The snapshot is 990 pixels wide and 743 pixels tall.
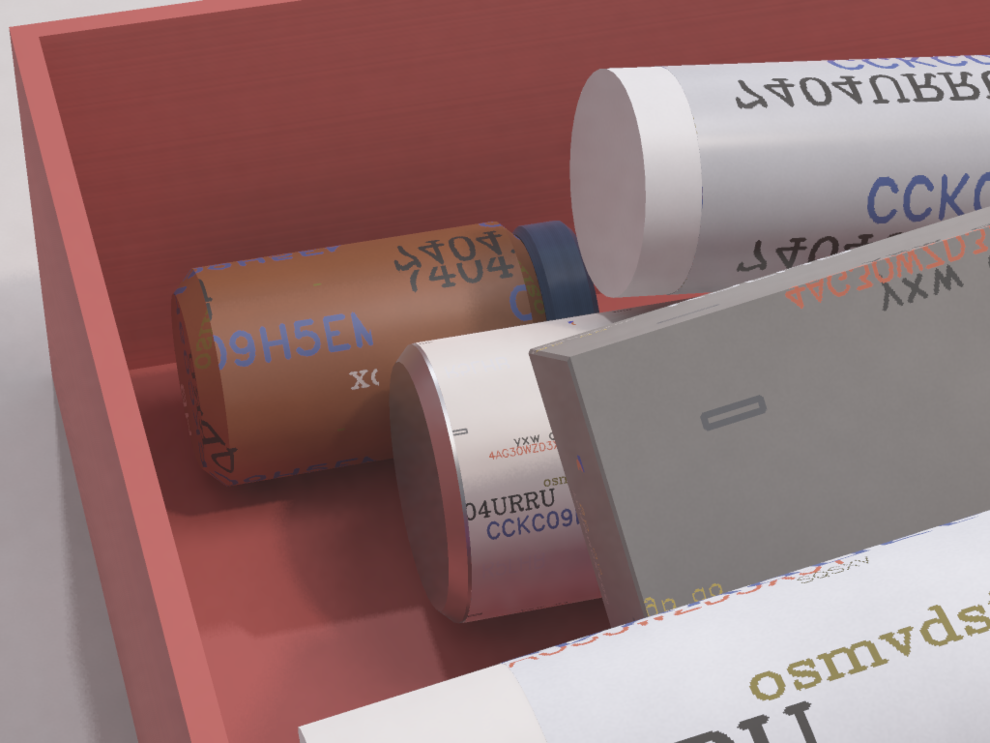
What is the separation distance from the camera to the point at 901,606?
1.761 ft

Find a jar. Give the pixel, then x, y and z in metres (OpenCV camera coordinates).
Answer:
(341, 334), at (-0.041, -0.010, 0.796)

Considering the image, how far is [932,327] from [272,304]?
22.6cm

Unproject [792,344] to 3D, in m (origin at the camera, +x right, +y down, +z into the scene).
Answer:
(0.063, -0.006, 0.628)

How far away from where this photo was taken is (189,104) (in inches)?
32.32

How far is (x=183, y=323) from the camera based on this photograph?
31.61 inches

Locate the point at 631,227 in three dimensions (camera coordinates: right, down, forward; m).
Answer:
(0.035, -0.036, 0.746)

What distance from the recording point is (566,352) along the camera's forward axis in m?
0.639

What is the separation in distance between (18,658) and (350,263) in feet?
0.456

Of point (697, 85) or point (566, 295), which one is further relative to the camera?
point (566, 295)

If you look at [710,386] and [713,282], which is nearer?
[710,386]

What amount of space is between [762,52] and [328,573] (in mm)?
201

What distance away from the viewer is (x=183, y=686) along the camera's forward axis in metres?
0.598

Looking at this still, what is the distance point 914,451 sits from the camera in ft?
2.072

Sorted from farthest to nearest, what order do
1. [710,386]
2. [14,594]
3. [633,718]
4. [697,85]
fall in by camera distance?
[14,594], [697,85], [710,386], [633,718]

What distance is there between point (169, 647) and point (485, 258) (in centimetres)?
23.1

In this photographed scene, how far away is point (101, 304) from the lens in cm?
70.1

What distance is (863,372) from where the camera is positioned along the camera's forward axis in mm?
630
